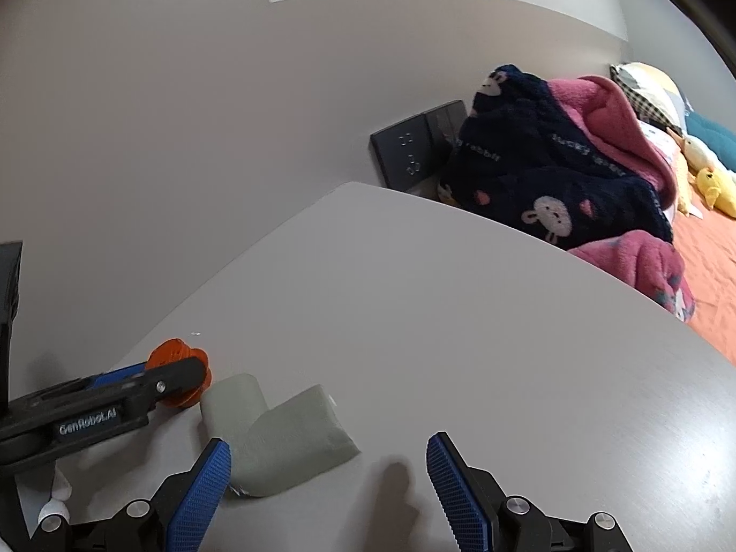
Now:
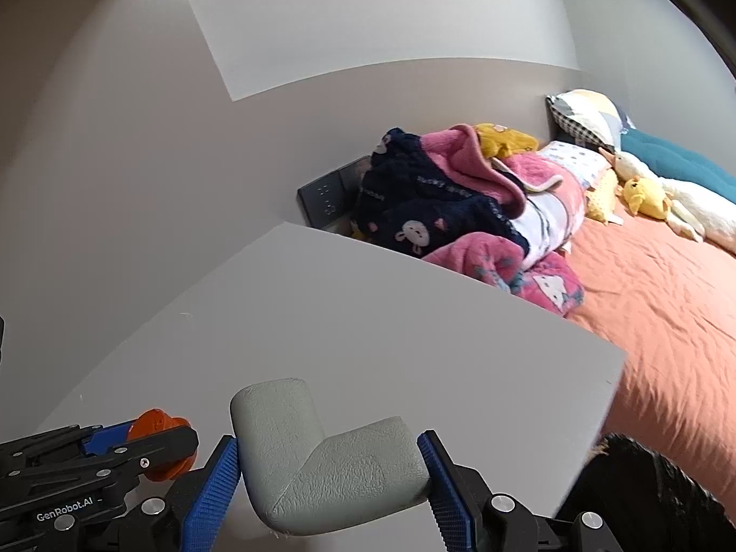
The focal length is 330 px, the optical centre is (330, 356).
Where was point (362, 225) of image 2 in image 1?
[459, 193]
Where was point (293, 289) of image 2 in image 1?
[402, 308]
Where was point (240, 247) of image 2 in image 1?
[285, 218]
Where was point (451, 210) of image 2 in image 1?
[601, 191]
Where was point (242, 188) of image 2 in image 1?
[288, 128]
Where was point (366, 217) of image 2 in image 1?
[469, 183]
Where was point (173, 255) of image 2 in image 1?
[177, 235]
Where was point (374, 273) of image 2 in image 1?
[550, 292]
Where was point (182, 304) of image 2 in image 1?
[195, 314]
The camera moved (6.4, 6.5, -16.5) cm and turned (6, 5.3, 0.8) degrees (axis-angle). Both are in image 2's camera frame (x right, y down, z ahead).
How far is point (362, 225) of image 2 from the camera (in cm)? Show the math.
Same point in image 1: (459, 193)
Lens distortion: too large to triangulate
Depth ≈ 51.9 cm
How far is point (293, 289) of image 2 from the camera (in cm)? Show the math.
Same point in image 1: (402, 308)
Lens distortion: small
Without the rotation = (402, 308) rotated by (-6, -5.3, -0.8) degrees = (370, 343)
Shift in x = 370 - 293 = 77 px
Pixels from centre = 370 - 330 = 40 px
Depth = (focal length × move right - pixels from centre × move ahead) / shift = (330 × 6.4 - 40 × (-16.5)) / 77 = (2112 - (-660)) / 77 = 2772 / 77 = 36.0 cm
